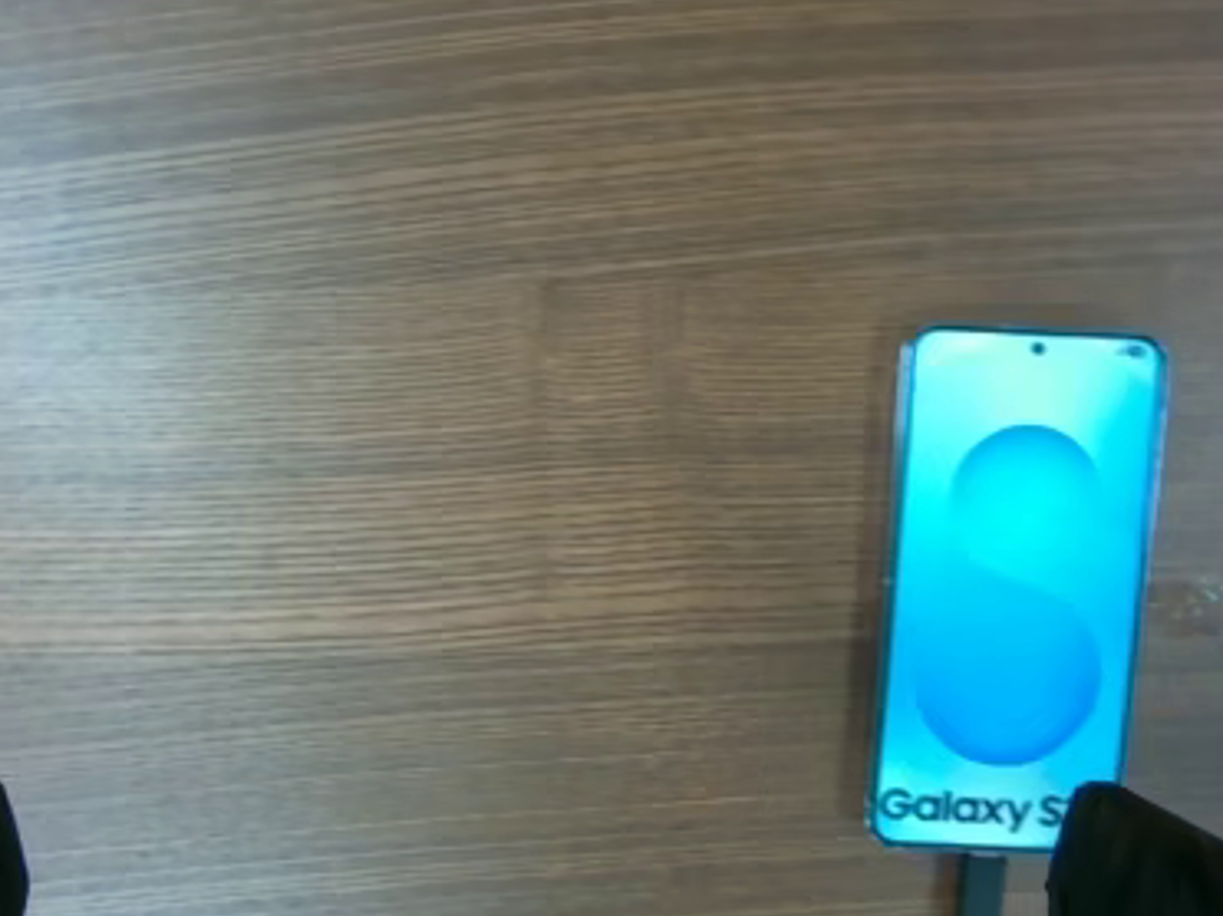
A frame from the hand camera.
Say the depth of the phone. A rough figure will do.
roughly 286mm
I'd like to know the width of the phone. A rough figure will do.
roughly 68mm
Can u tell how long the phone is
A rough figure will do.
roughly 144mm
